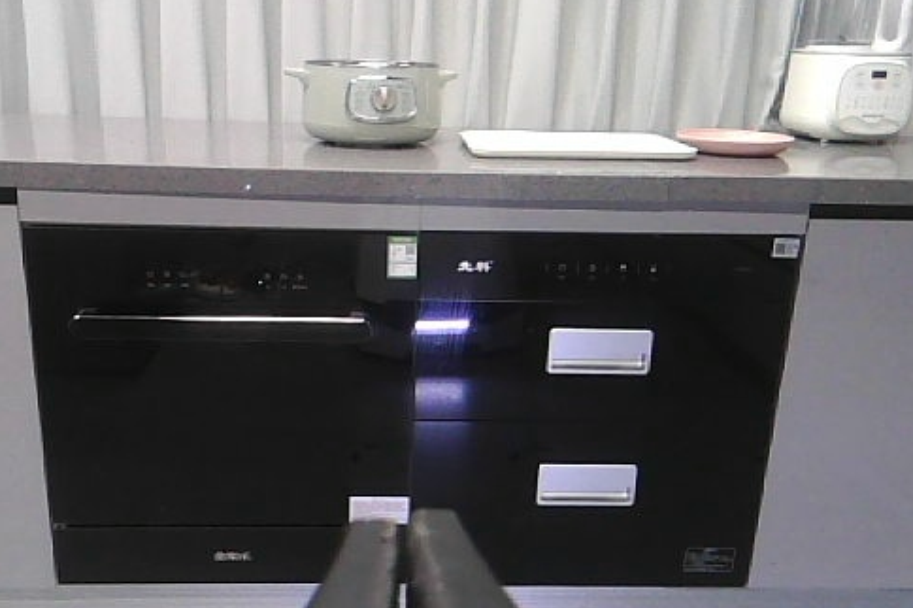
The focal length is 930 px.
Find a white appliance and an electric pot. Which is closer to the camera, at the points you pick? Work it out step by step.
White appliance: pixel (855, 31), depth ~ 184.4 cm
Electric pot: pixel (361, 102), depth ~ 153.9 cm
Depths: 153.9 < 184.4
Closer to the camera: electric pot
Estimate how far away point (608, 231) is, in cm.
141.9
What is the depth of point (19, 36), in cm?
192.7
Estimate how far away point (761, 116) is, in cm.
199.6
